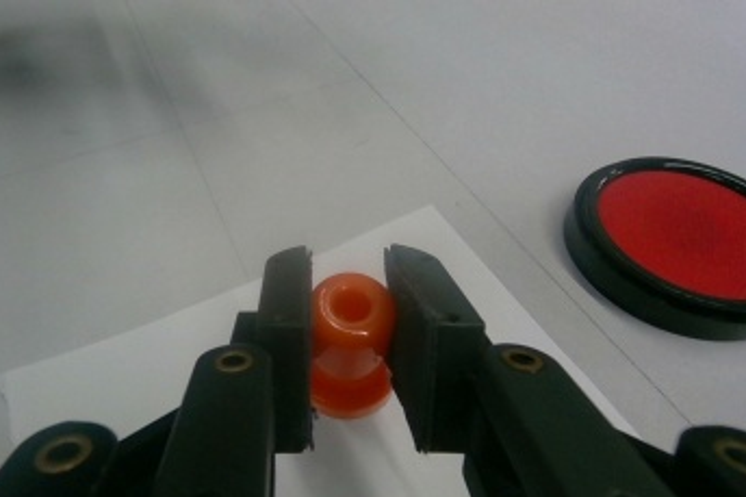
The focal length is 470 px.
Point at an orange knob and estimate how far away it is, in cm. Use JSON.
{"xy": [350, 300], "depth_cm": 8.6}
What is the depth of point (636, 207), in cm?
15.7
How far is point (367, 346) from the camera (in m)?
0.082
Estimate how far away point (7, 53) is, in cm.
26.3
